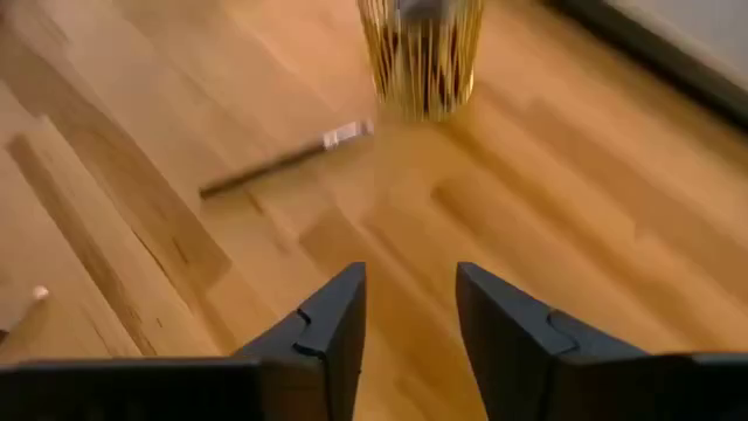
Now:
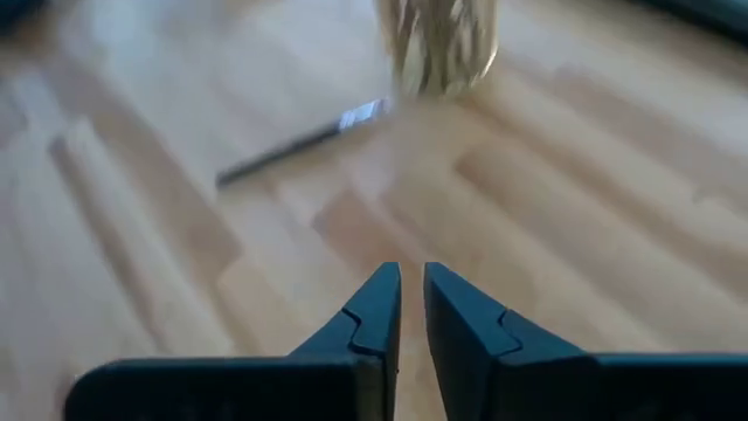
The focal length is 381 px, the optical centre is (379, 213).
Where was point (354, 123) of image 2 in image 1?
[340, 141]
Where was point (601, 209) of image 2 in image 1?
[561, 240]
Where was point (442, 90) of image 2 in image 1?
[424, 114]
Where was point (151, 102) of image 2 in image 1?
[125, 103]
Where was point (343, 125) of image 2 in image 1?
[329, 143]
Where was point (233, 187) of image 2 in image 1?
[216, 202]
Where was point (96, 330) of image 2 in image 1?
[82, 342]
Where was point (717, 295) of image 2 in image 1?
[648, 320]
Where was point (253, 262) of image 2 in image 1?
[240, 278]
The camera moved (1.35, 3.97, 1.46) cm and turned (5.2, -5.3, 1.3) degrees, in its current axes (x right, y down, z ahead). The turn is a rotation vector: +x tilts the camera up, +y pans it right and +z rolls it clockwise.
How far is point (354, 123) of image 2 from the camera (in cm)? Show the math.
Same point in image 1: (340, 141)
Lens distortion: small
Corrected for the turn = (340, 141) rotated by (-5.2, 5.3, -1.3) degrees = (374, 177)
Disparity in y = 177 - 123 = 54 px
Pixels from centre = 177 - 213 = -36 px
Depth = (focal length · move down - pixels from centre · move ahead) / disparity = (381 · 3.97 - (-36) · 1.46) / 54 = (1512.57 - (-52.56)) / 54 = 1565.13 / 54 = 29.0 cm
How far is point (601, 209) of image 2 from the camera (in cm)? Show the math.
Same point in image 1: (561, 240)
Lens distortion: small
Corrected for the turn = (561, 240) rotated by (-5.2, 5.3, -1.3) degrees = (610, 273)
Disparity in y = 273 - 209 = 64 px
Pixels from centre = 273 - 213 = 60 px
Depth = (focal length · move down - pixels from centre · move ahead) / disparity = (381 · 3.97 - 60 · 1.46) / 64 = (1512.57 - 87.6) / 64 = 1424.97 / 64 = 22.3 cm
